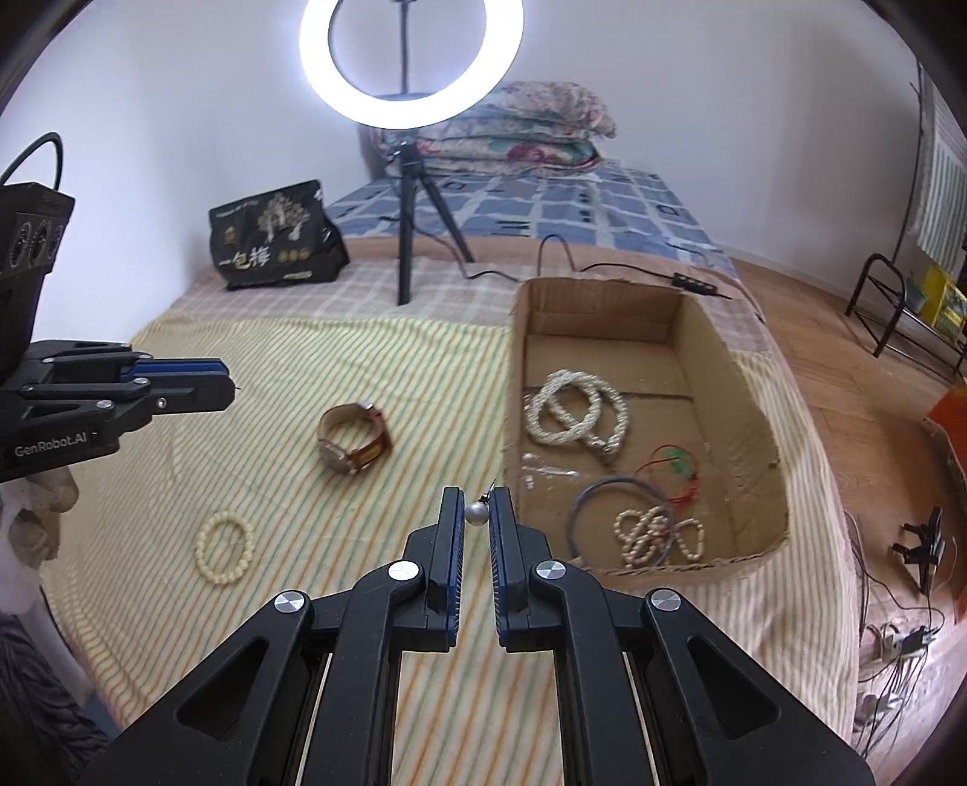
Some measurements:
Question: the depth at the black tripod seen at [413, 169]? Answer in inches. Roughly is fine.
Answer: about 15 in

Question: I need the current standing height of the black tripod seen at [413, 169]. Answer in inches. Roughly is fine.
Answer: about 7 in

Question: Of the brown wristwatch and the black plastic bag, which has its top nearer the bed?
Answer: the brown wristwatch

